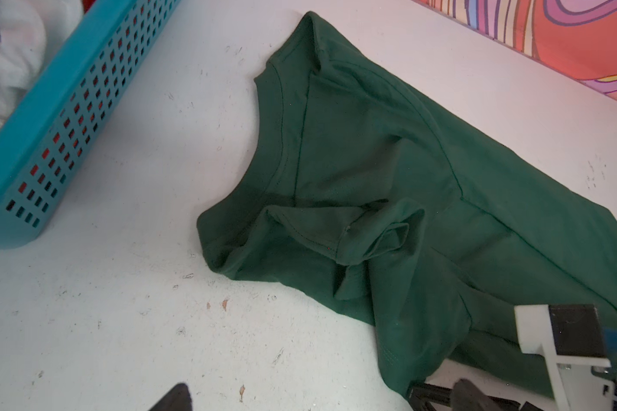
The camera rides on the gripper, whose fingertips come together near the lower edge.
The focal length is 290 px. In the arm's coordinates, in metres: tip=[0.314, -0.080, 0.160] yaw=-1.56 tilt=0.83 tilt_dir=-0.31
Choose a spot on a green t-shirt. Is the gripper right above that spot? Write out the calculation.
Green t-shirt: pixel (417, 183)
Spot straight below the gripper: (251, 364)
Gap right in the picture ≈ 0.164 m
Gap up in the picture ≈ 0.165 m
Picture right, in the arm's axes = (cos(yaw), sin(yaw)) = (cos(-1.56), sin(-1.56)) = (0.011, -1.000)
Picture up, in the arm's axes = (-sin(yaw), cos(yaw)) = (1.000, 0.011)
Move = gap right × picture right + gap up × picture up = 0.164 × (0.011, -1.000) + 0.165 × (1.000, 0.011) = (0.167, -0.162) m
Goal = tip + move = (0.314, -0.080) + (0.167, -0.162) = (0.481, -0.242) m
Distance to move = √(0.167² + (-0.162)²) = 0.233 m
Lined up (within 0.02 m)? 0.233 ≥ 0.02, so no
